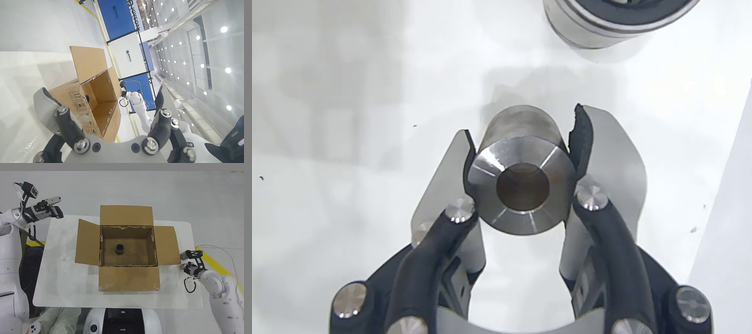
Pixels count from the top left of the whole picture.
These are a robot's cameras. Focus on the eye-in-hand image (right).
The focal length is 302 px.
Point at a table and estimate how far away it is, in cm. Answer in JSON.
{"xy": [329, 0], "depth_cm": 15.7}
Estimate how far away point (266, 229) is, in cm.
18.8
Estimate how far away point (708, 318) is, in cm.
6.6
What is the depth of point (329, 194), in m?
0.180
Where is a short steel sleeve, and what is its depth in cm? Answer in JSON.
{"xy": [519, 185], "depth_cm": 9.8}
